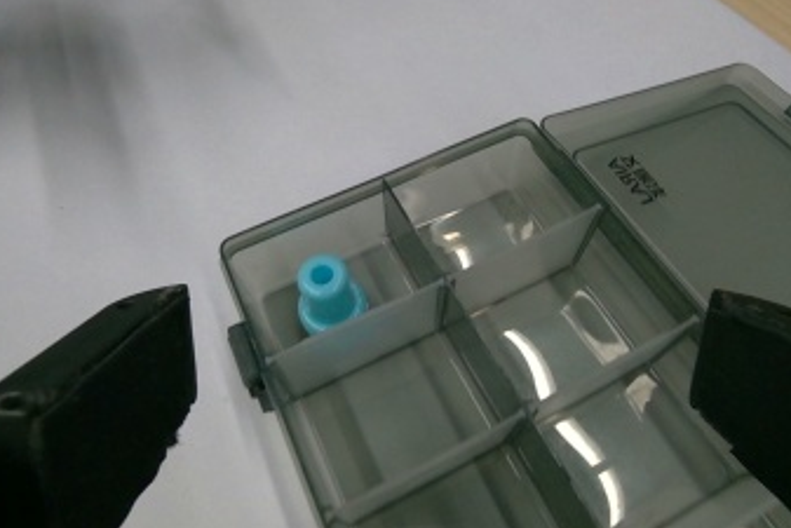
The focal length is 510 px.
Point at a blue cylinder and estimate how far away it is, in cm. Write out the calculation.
Position in the image: (332, 294)
Endpoints: (299, 303), (350, 278)
Span in the image = √((350 - 299)² + (303 - 278)²) = 57 px
True span ≈ 2.0 cm
Depth = focal length · true span / span in the image = 510 · 2.0 / 57 = 17.9 cm
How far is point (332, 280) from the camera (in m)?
0.172
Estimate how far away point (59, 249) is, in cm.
23.3
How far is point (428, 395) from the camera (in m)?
0.190
